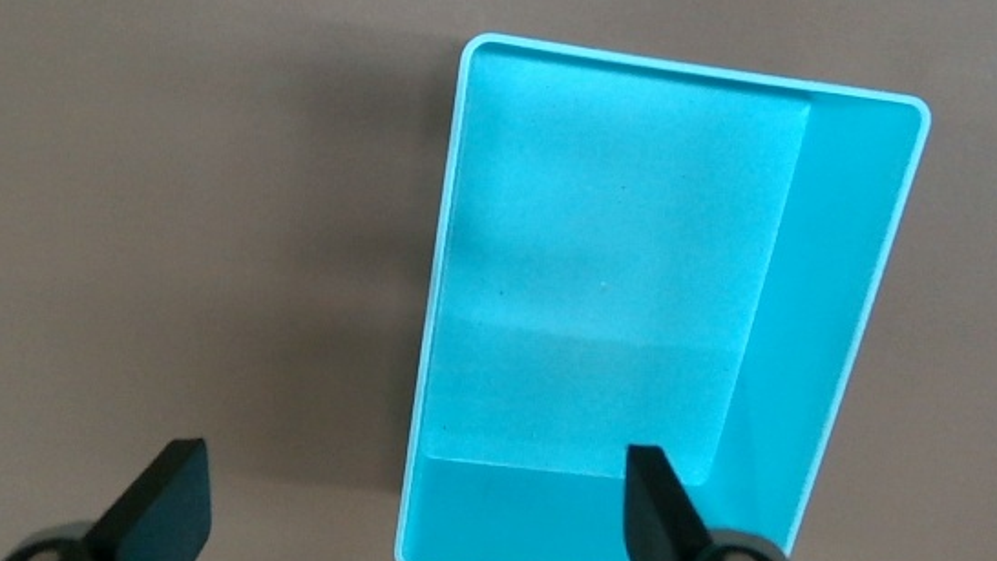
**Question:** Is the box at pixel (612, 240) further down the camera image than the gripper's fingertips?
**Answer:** nope

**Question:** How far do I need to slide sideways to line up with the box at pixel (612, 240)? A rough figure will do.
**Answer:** right: 11cm

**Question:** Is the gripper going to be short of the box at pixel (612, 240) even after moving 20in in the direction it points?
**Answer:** nope

